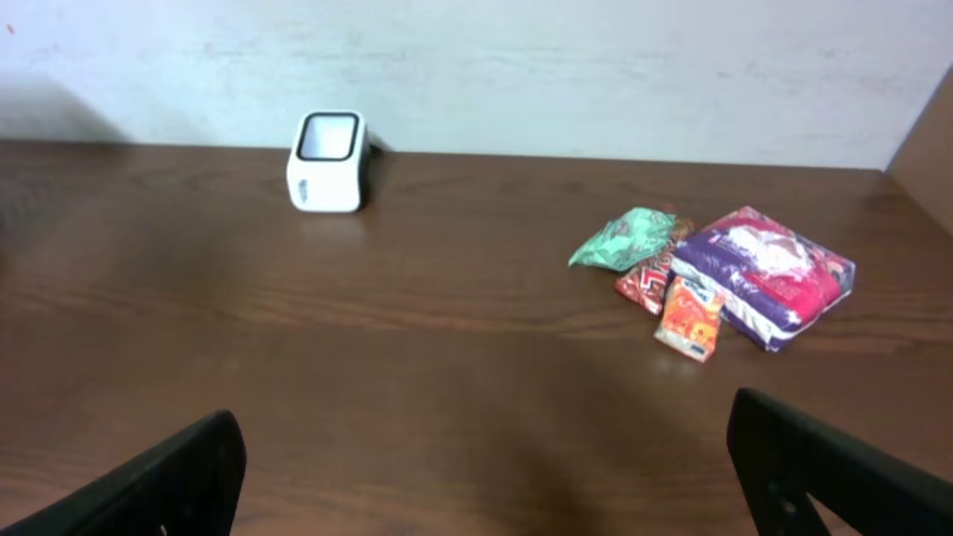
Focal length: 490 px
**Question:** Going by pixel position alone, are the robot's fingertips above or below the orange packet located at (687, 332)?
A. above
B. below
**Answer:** B

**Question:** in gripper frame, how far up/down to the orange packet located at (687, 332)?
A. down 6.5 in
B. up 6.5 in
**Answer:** A

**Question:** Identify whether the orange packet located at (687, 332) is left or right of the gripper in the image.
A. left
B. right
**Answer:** B

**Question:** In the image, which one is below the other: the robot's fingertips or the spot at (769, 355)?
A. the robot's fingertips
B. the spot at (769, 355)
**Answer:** A

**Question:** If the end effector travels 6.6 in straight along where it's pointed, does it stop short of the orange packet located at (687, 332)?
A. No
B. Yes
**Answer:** B

